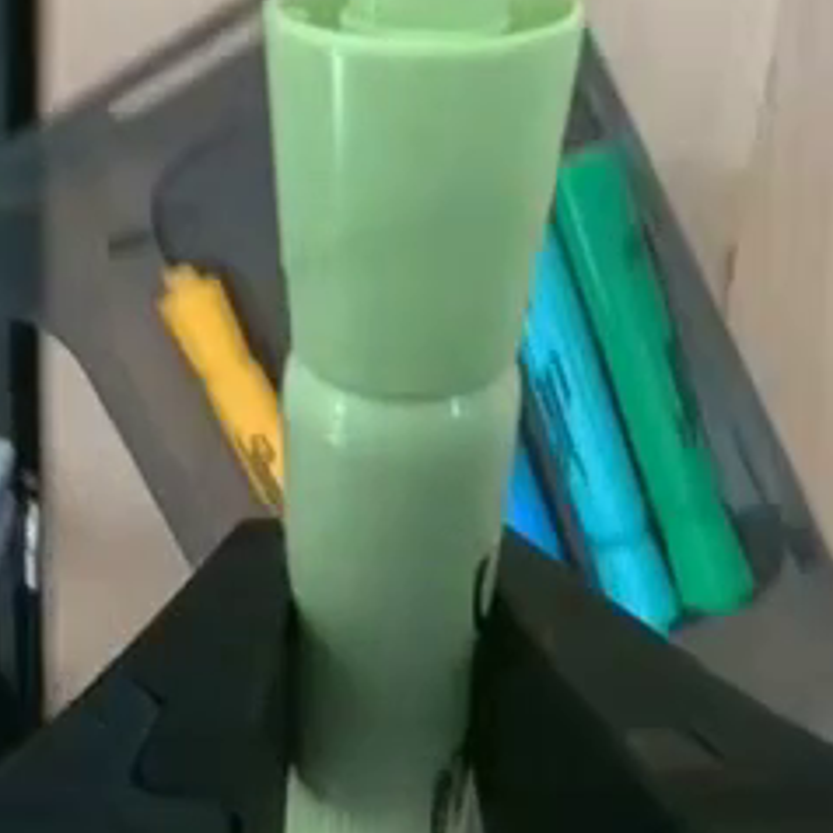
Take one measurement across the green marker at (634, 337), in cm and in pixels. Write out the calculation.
Physical size ≈ 12.1 cm
Edge pixels: (578, 154), (718, 609)
Size in pixels = √((718 − 578)² + (609 − 154)²) = 476 px
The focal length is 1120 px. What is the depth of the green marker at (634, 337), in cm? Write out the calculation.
Depth = focal length × physical size / size in pixels = 1120 × 12.1 / 476 = 28.5 cm
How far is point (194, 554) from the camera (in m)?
0.33
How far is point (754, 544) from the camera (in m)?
0.29
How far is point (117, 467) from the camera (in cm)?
35.3
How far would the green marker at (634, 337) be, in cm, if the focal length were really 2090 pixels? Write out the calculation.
Depth = focal length × physical size / size in pixels = 2090 × 12.1 / 476 = 53.1 cm
